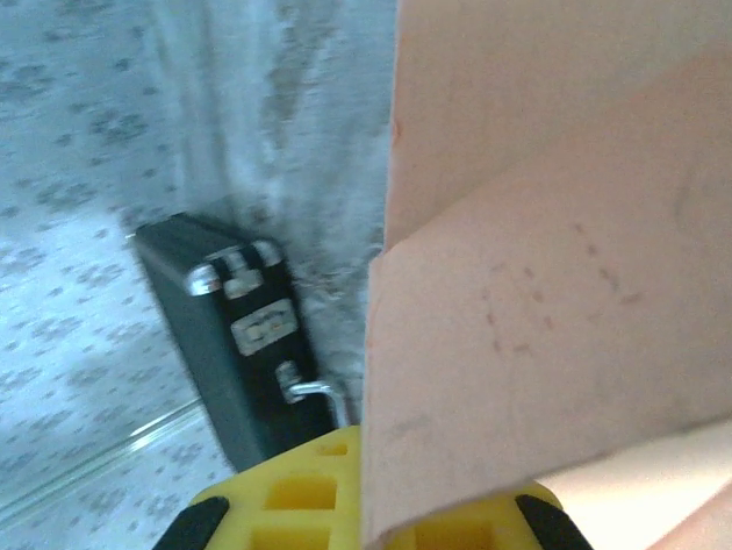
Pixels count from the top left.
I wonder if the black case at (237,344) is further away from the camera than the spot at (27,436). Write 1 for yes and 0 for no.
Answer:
0
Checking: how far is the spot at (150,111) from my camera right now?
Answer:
Roughly 440 mm
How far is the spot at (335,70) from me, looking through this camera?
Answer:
Roughly 193 mm
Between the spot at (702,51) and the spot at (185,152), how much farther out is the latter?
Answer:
Roughly 329 mm
